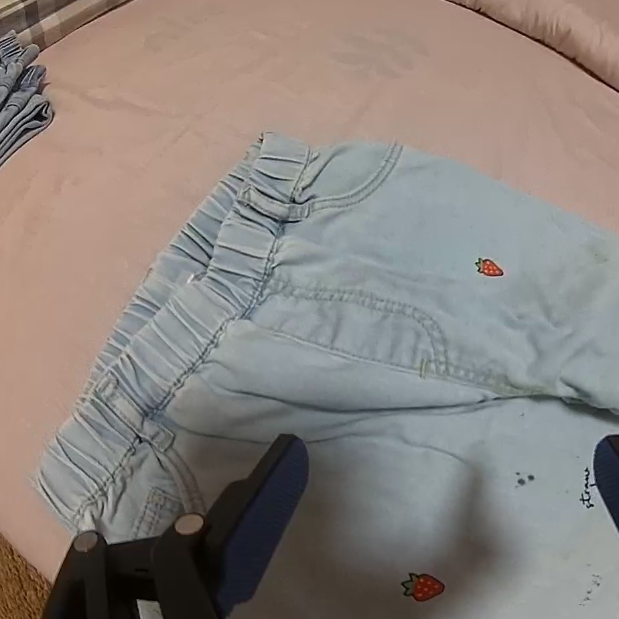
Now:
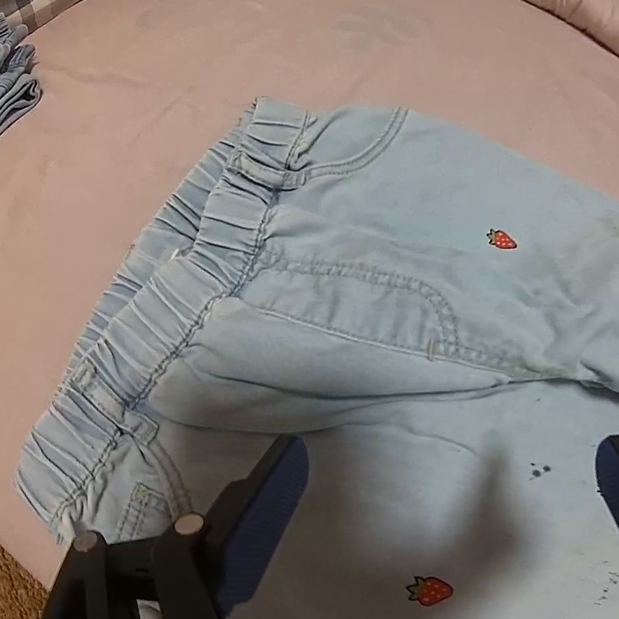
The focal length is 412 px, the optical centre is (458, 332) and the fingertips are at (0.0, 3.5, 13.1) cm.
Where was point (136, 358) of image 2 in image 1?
[157, 373]
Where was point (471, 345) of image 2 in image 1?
[460, 364]
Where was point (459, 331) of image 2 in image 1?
[449, 351]
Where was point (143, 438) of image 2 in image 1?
[160, 446]
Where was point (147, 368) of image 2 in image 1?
[167, 382]
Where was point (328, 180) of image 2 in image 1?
[330, 213]
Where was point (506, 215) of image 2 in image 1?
[494, 244]
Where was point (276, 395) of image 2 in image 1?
[283, 408]
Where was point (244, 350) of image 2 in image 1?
[256, 367]
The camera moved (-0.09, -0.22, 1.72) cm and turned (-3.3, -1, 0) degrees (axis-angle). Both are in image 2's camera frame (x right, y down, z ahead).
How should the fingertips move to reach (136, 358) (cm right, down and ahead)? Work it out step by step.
In image 1: (157, 373)
Lens distortion: too large to triangulate
Depth by eye ≈ 12.4 cm
Right of the camera ≈ -12.5 cm
Down from the camera ≈ 1.0 cm
Offset = (right, down, depth) - fingertips = (-12.5, 1.0, 12.4) - (0.0, 3.5, 13.1) = (-12.5, -2.5, -0.7) cm
Between the fingers? no
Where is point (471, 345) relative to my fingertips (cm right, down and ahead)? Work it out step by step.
In image 1: (460, 364)
Lens distortion: small
Corrected for the turn = (460, 364) rotated by (3.3, 1, 0) degrees = (467, 340)
Parallax in y = 340 - 345 = -5 px, too small to triangulate
Depth by eye ≈ 18.0 cm
Right of the camera = (x - centre x) * depth / focal length = (471 - 458) * 18.0 / 412 = 0.6 cm
Down from the camera = (y - centre y) * depth / focal length = (345 - 332) * 18.0 / 412 = 0.6 cm
Offset = (right, down, depth) - fingertips = (0.6, 0.6, 18.0) - (0.0, 3.5, 13.1) = (0.6, -2.9, 4.9) cm
Between the fingers? no
